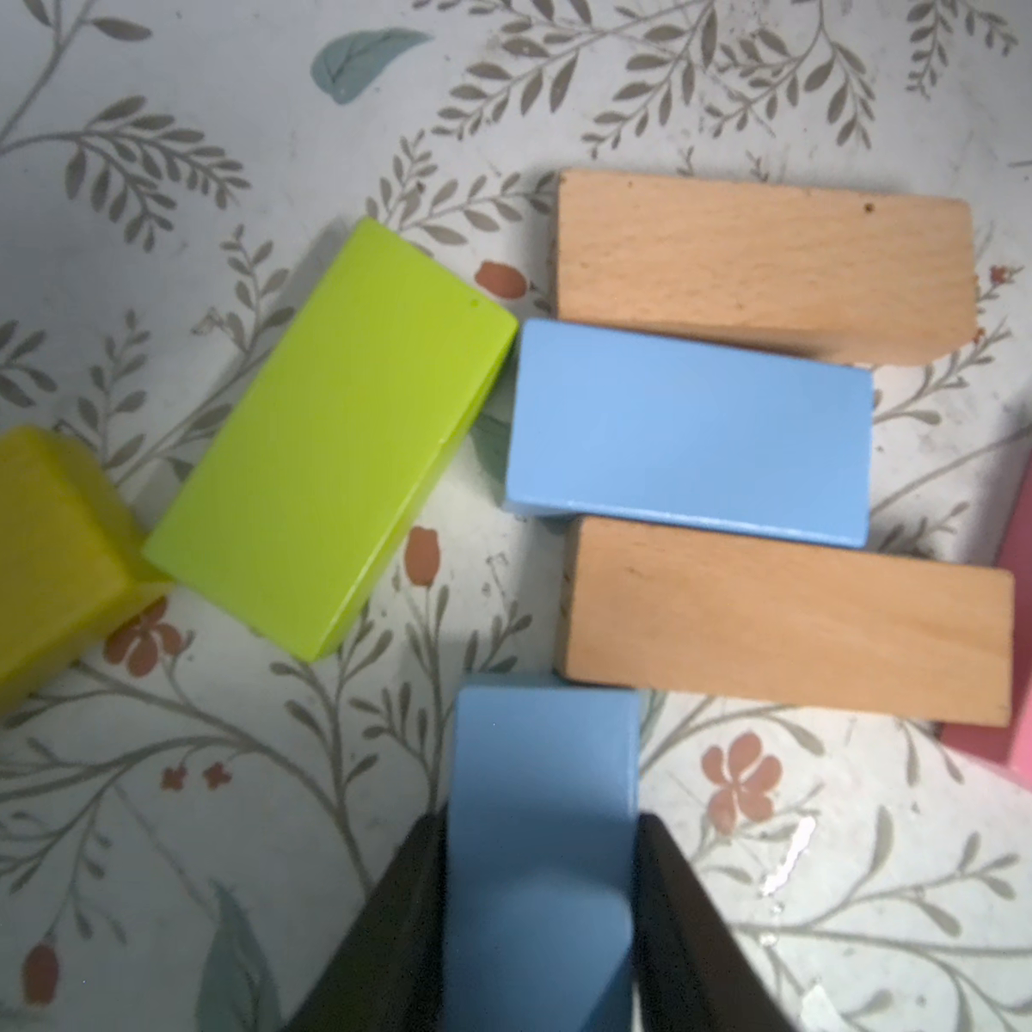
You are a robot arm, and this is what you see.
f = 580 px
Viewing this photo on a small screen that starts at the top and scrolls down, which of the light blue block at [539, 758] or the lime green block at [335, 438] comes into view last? the light blue block
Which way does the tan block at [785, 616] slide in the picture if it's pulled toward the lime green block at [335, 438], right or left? left
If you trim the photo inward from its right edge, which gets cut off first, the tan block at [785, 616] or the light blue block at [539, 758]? the tan block
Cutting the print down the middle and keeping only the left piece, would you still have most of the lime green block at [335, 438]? yes
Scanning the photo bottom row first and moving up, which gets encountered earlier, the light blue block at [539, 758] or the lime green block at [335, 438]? the light blue block
